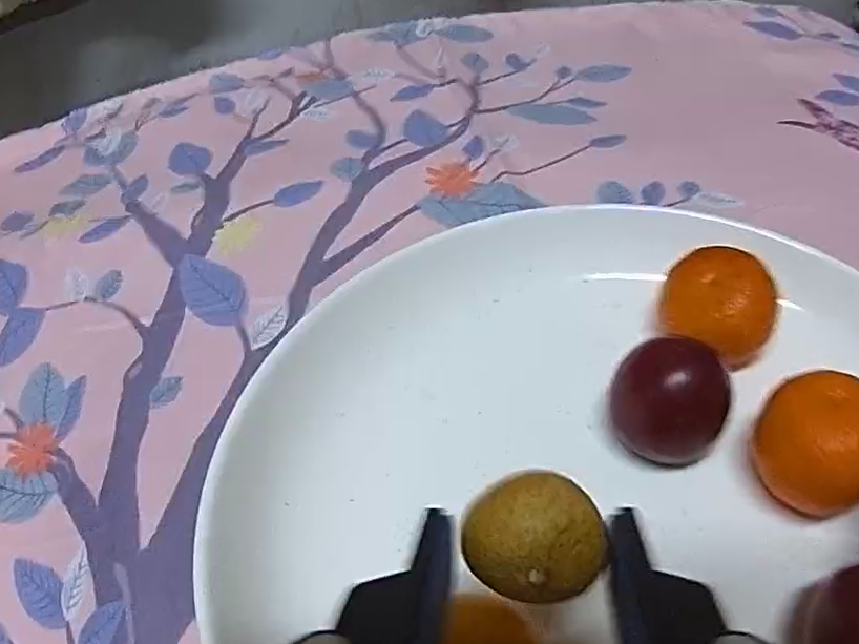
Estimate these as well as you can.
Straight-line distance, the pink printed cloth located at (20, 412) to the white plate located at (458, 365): 7.6 inches.
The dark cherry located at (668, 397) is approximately 1.4 inches in width.
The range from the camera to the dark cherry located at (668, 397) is 7.2 inches.
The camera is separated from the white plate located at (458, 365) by 8.8 inches.
